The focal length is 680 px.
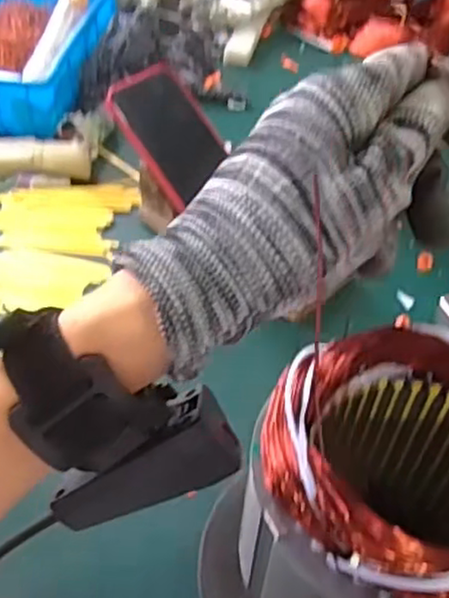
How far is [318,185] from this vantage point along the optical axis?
0.694ft

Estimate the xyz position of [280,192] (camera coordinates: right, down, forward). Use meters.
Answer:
(0.016, -0.032, 0.211)

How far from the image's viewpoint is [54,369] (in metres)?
0.204

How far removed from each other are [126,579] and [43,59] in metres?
0.575

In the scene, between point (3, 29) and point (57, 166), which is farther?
point (3, 29)

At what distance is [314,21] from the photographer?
3.211 feet

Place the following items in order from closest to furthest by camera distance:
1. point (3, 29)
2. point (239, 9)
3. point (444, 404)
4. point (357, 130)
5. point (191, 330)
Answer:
point (191, 330) < point (357, 130) < point (444, 404) < point (3, 29) < point (239, 9)

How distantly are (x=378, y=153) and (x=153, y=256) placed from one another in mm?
77

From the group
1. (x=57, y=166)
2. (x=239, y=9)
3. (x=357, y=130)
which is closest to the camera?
(x=357, y=130)

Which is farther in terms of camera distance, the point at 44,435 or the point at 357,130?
the point at 357,130

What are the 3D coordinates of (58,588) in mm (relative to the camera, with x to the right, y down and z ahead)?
(-104, 181, 416)

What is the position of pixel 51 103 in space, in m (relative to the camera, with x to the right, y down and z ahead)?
(-0.193, -0.218, 0.743)

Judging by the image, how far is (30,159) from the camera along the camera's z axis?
27.08 inches

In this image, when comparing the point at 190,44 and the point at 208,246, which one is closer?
the point at 208,246

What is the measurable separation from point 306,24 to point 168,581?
803mm

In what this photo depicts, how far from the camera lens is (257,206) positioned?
21.0 cm

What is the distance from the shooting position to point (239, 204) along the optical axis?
212 mm

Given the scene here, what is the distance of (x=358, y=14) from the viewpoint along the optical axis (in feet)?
3.185

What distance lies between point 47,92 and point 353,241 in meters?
0.607

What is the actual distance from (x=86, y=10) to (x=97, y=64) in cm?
6.9

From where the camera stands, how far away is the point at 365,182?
215mm

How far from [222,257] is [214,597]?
294 mm

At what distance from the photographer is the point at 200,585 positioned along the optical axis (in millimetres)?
430
